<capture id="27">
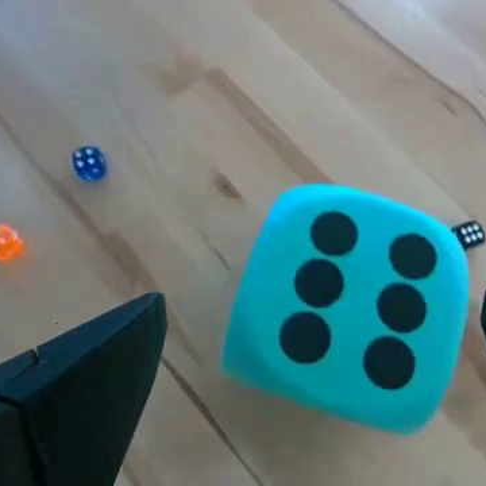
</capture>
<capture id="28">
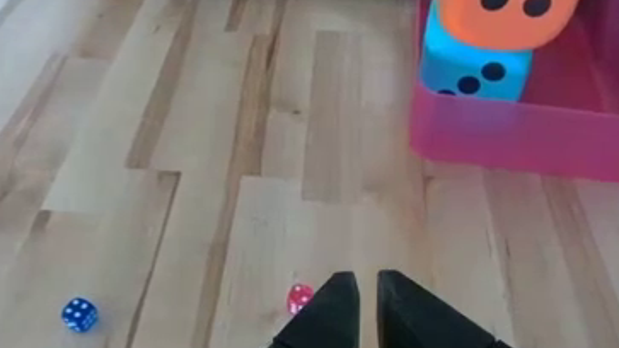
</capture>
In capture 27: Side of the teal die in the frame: right.
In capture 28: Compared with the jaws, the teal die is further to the right in the image.
